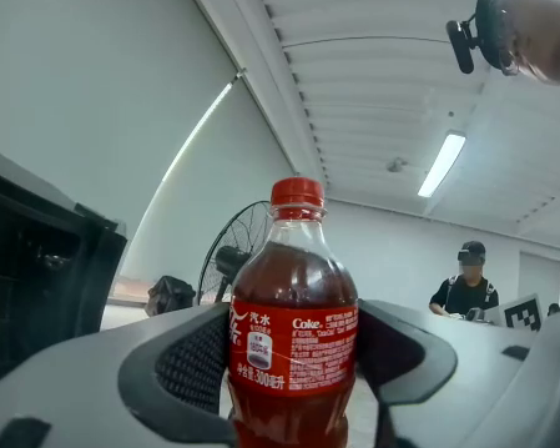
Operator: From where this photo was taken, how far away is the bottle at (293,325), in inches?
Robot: 3.0 in.
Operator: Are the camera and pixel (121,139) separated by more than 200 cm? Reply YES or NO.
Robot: NO.
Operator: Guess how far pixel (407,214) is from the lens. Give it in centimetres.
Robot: 326.1 cm.
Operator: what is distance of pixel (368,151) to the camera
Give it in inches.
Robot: 94.8 in.
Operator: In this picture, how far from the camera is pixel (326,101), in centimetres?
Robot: 189.6 cm.
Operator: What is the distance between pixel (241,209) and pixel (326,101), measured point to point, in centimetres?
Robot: 159.1 cm.
